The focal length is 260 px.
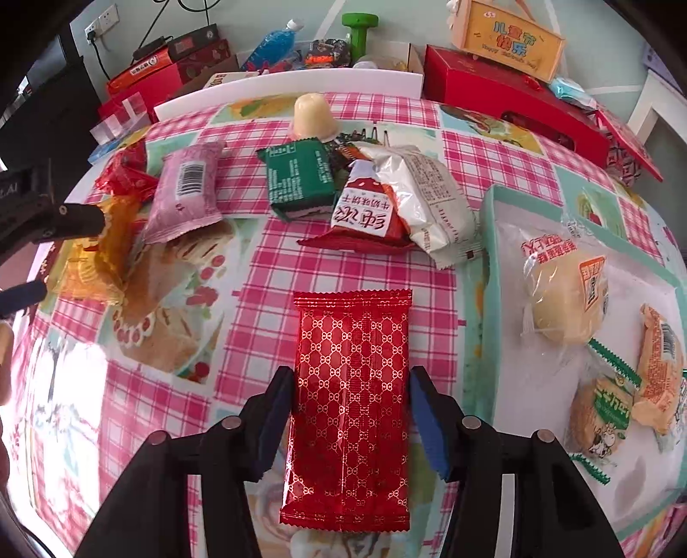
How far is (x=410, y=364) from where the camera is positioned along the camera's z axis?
0.13m

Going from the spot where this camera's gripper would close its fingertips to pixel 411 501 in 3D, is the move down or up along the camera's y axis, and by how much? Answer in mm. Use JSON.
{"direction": "down", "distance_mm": 61}

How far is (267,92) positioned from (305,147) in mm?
195

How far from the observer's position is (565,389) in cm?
11.1

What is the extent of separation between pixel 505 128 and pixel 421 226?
21.8 cm

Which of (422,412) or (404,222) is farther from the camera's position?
(404,222)

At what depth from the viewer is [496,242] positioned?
0.403 feet

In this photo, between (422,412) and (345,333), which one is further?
(345,333)

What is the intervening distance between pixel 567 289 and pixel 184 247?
23.6 cm

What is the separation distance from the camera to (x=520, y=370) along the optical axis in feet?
0.39

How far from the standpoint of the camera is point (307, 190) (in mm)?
143

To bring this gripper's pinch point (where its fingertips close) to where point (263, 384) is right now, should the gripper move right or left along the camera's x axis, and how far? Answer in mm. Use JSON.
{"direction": "left", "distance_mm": 44}

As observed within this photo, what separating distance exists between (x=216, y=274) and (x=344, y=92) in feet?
0.80

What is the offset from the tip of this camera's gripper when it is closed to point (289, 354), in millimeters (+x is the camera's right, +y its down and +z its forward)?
(-31, -10, 2)

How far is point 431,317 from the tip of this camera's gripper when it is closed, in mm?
54

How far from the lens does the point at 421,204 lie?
4.77 inches

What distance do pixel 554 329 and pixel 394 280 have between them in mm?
94

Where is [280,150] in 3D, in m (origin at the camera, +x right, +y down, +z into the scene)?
(-0.049, -0.109, 0.163)

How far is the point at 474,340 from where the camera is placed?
134 millimetres

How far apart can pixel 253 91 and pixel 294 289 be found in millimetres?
301

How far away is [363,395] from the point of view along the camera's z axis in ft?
0.37

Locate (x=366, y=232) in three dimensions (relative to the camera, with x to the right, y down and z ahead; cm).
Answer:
(0.9, -3.6, 13.3)

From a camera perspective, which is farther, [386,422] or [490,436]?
[386,422]

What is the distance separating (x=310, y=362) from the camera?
0.12 meters

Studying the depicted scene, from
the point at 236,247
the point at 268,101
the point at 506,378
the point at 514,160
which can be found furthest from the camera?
the point at 268,101

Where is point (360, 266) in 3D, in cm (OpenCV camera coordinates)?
(0.7, -2.1, 15.3)

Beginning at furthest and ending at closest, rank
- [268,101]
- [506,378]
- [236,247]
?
[268,101], [236,247], [506,378]
